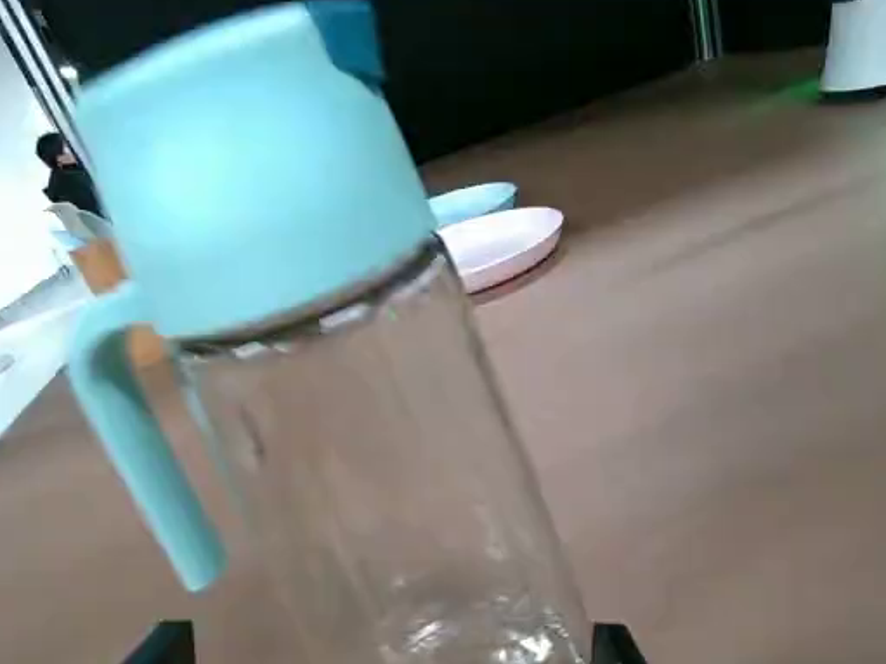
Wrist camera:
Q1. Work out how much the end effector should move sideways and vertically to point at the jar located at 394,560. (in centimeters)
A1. Shift 0.0 centimeters left and 1.8 centimeters up.

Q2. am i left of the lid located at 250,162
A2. no

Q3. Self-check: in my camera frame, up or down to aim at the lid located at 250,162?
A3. Up, as the camera sees it.

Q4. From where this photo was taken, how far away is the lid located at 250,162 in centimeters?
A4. The depth is 11.9 centimeters.

